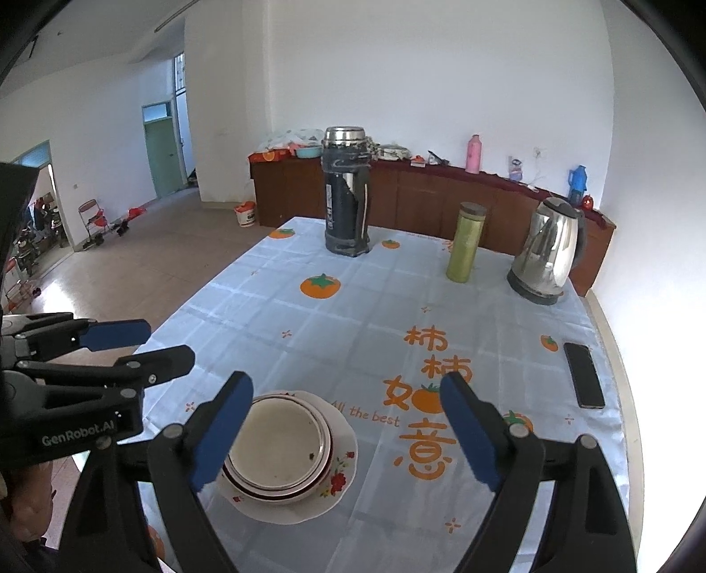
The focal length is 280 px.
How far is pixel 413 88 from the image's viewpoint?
199.4 cm

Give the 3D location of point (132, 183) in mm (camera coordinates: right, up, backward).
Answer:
(-4420, 2186, -3887)

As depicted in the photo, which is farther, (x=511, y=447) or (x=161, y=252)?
(x=161, y=252)

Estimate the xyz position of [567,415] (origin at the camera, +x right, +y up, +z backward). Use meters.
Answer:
(0.365, -0.210, -0.314)

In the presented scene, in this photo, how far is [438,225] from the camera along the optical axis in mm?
2272

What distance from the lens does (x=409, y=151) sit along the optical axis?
7.698 feet

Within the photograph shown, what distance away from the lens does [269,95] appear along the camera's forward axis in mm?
2456

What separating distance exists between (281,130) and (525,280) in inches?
116.12

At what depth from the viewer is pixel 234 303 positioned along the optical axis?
1.813ft

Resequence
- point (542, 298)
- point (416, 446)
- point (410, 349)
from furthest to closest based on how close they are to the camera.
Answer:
point (542, 298), point (410, 349), point (416, 446)

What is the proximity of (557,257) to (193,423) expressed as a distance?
70.6cm

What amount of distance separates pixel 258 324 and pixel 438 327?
0.34 m

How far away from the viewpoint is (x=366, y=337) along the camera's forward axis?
0.48m

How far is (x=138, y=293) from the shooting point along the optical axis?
77.52 inches

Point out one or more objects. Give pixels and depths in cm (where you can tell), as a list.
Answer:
- dark phone (584, 374)
- plate (340, 483): 23.8 cm
- bowls (277, 452)

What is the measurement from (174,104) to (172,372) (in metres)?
6.90

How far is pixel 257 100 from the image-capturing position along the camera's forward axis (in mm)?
2494

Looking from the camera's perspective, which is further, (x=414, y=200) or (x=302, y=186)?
(x=302, y=186)
